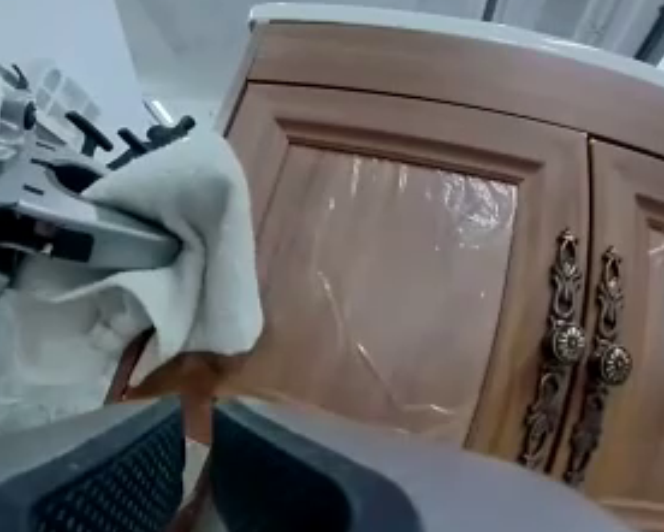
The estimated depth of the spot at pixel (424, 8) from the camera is 552.6 centimetres.
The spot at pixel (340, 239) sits 26.2 centimetres from the camera.
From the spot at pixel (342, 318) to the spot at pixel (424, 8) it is 702.9 centimetres.
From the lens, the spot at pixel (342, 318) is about 25.1 centimetres away.
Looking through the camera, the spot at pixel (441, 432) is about 23.1 centimetres away.
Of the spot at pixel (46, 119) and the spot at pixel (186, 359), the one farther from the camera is the spot at pixel (46, 119).
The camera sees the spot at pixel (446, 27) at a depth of 28.9 centimetres.
